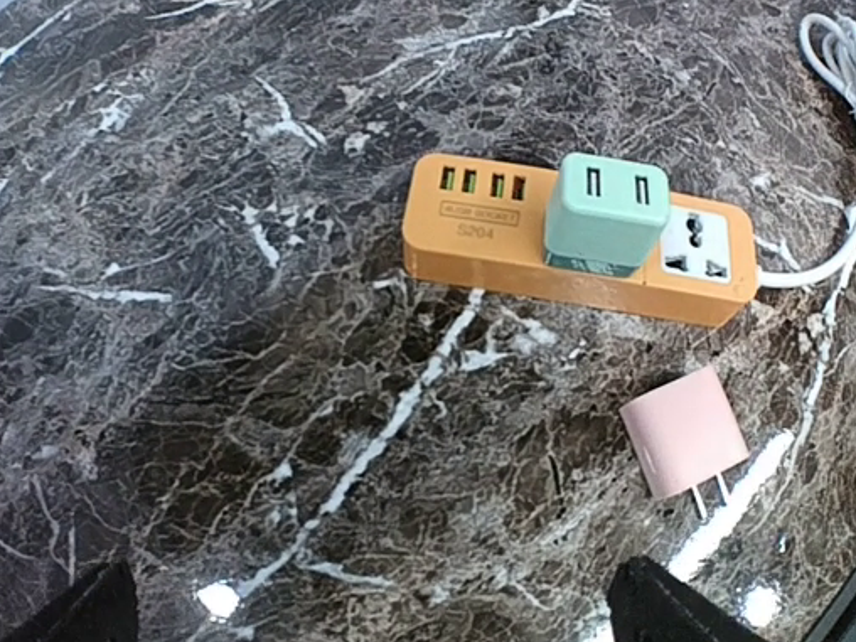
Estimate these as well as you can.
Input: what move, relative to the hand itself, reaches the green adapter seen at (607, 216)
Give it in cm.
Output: Right 7.8 cm, up 3.7 cm and forward 11.5 cm
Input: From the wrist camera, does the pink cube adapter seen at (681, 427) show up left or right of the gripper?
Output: Right
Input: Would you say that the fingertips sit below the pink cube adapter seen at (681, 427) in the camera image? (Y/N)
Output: Y
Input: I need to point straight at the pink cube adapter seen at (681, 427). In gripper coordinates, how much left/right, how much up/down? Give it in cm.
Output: Right 11.8 cm and down 3.9 cm
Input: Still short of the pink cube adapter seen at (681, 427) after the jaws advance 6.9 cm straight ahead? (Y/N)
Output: Y
